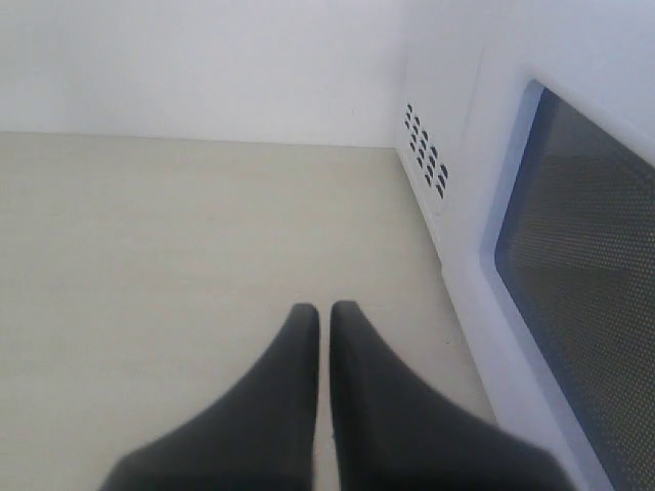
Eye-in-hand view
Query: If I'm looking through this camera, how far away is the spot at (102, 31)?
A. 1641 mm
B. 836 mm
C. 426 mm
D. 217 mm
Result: C
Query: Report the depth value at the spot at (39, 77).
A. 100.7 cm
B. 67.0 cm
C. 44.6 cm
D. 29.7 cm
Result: C
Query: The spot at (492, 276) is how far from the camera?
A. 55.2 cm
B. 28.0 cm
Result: B
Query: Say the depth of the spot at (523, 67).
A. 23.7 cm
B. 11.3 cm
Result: A
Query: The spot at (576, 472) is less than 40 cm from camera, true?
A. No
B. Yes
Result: B
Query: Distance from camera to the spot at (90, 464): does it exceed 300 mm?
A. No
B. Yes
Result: A
